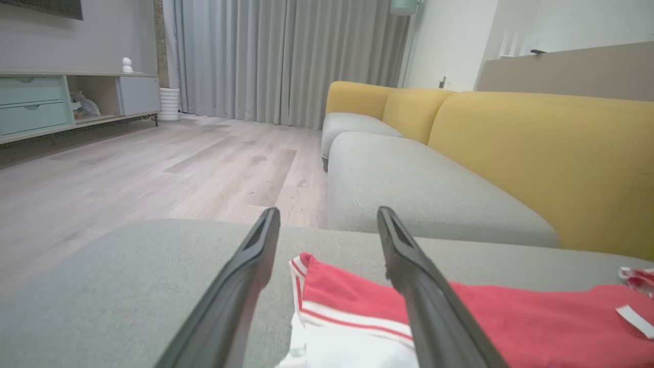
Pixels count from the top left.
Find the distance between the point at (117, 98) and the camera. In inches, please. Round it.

around 77 inches

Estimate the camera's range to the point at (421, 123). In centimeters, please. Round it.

around 165 centimeters

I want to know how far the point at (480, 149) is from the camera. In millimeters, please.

around 1046 millimeters

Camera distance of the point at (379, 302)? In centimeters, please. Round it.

around 23 centimeters

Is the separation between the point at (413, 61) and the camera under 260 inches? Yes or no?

yes

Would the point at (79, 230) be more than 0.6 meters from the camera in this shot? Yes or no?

yes

